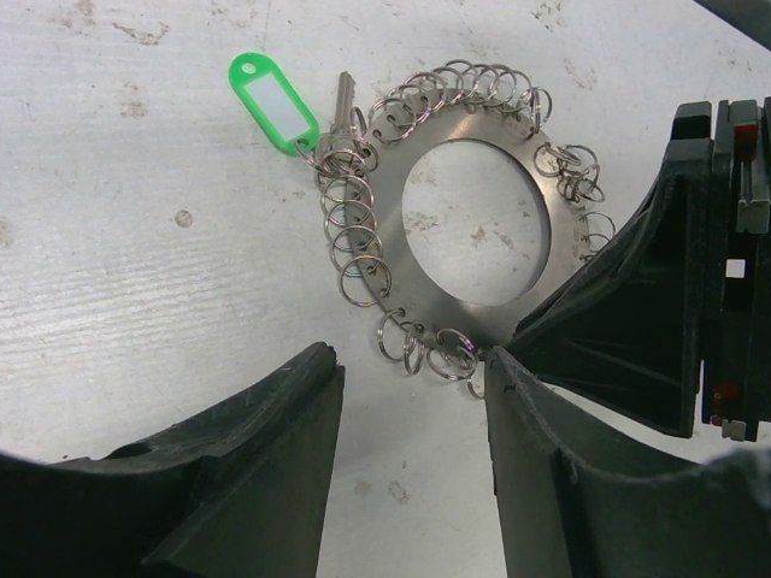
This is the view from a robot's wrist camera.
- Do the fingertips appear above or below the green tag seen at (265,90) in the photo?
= below
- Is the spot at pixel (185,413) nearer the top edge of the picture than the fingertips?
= no
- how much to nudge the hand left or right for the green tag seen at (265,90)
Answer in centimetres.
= left by 6.7
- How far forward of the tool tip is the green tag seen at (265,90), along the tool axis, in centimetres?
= 12.9
